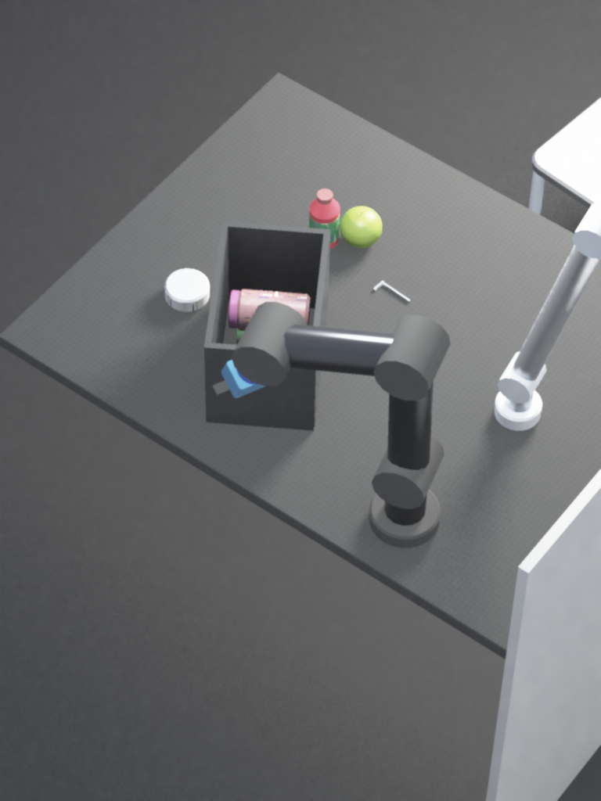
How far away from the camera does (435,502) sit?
4711 mm

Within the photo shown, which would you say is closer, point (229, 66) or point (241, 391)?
point (241, 391)

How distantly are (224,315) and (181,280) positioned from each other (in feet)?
0.408

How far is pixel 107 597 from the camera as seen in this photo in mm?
5663

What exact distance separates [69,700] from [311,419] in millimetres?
1031

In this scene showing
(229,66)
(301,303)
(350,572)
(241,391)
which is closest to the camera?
(241,391)

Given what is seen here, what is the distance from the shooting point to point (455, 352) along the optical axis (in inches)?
195.56

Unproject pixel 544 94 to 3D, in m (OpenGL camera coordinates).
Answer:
(0.609, 0.766, -6.597)

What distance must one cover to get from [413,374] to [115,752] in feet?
4.825

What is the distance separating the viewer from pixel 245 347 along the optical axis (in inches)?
171.86

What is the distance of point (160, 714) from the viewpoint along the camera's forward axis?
18.000 ft

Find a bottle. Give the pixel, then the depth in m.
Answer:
(325, 214), 5.045 m

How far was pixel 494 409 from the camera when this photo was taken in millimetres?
4885

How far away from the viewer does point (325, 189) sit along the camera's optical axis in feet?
16.545

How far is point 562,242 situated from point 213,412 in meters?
0.806

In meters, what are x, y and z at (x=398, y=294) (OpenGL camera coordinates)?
(0.188, 0.203, -5.046)

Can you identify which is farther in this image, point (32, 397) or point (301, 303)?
point (32, 397)

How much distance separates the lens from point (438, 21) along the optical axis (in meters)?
6.751
